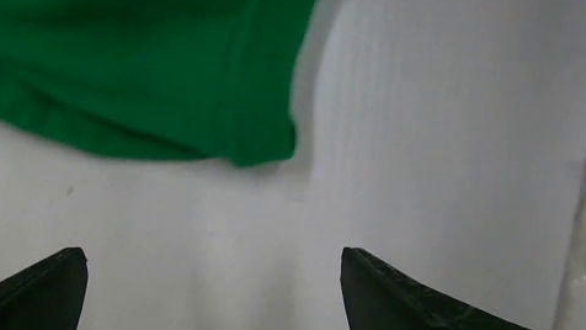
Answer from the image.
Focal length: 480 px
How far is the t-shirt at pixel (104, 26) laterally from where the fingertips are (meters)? 0.043 to the left
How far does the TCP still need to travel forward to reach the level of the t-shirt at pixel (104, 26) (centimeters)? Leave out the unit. 9.3
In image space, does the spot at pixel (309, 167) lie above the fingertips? yes
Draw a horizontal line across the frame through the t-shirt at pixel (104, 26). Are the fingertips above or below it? below
